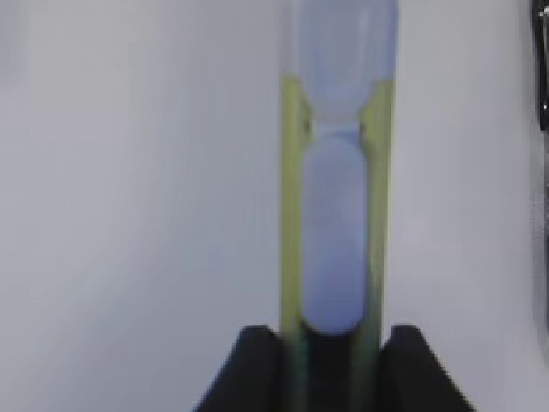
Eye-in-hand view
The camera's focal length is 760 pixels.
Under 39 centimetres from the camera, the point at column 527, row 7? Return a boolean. True
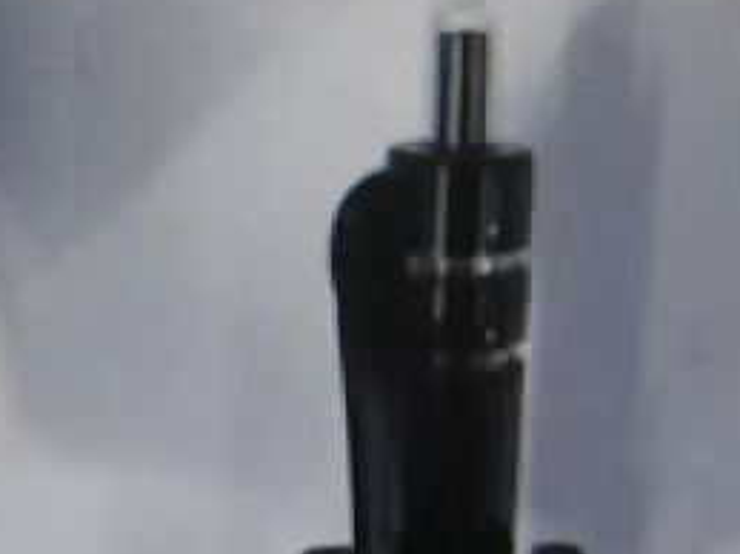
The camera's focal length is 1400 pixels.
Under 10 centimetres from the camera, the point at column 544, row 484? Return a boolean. False
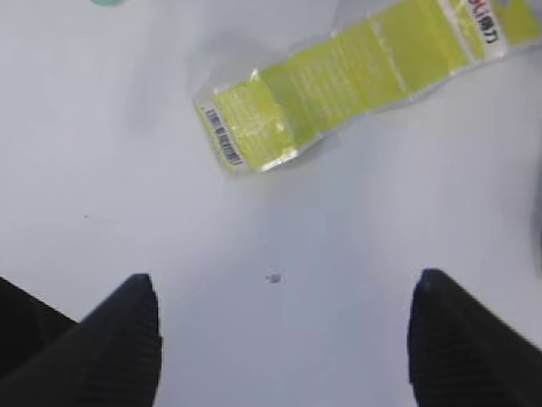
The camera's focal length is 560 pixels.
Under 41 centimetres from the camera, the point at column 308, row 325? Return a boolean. True
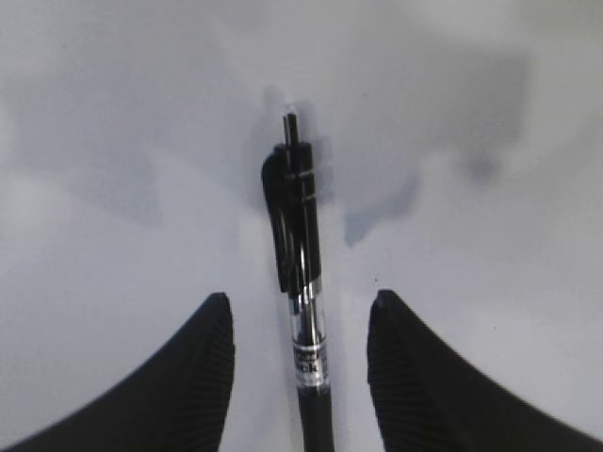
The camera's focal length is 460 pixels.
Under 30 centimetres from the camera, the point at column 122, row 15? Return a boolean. True
